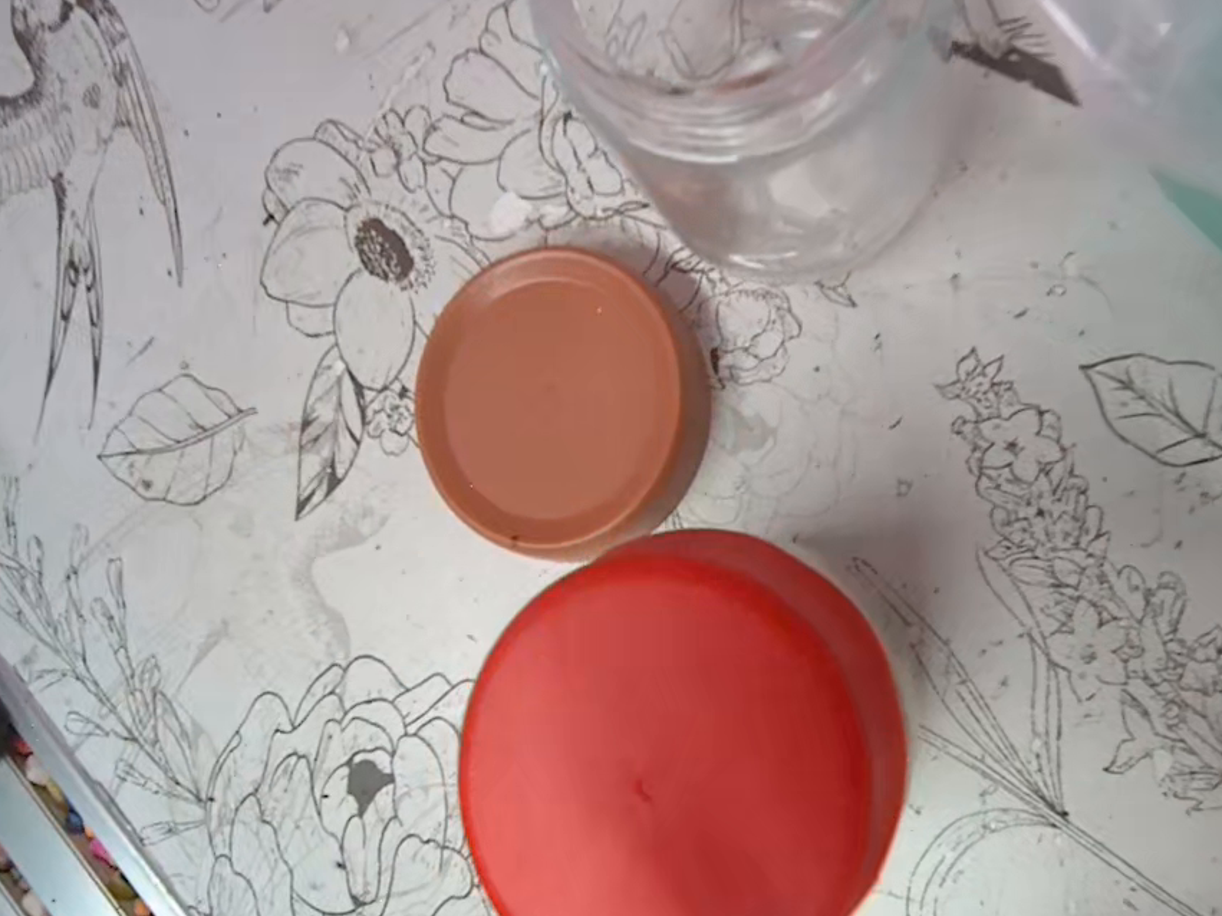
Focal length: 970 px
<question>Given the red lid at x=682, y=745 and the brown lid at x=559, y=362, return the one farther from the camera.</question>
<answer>brown lid</answer>
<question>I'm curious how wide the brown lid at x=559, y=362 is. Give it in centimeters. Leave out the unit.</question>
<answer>8.4</answer>
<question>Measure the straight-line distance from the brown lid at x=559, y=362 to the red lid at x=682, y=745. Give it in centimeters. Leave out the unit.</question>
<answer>15.3</answer>
